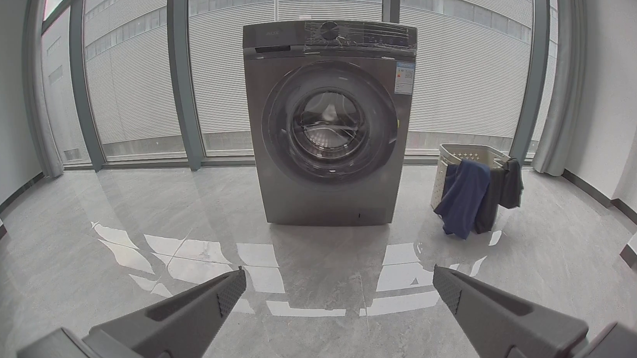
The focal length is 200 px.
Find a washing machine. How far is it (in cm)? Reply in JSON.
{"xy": [328, 87], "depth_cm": 64.5}
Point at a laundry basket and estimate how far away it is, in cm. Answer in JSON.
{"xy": [447, 157], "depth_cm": 86.0}
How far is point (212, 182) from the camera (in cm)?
126.8
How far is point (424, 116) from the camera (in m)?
1.490
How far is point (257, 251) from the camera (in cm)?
77.1
